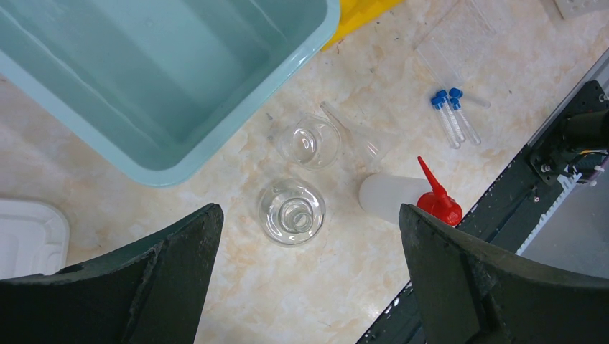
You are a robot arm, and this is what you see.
Tell me how much farther the gripper must advance to line up with the squeeze bottle @ column 388, row 195. (in cm) Reply in plain English.
Looks like 13.1 centimeters.
Would the gripper have to move left or right to meet the squeeze bottle @ column 388, row 195? Reply in plain English.
The answer is right.
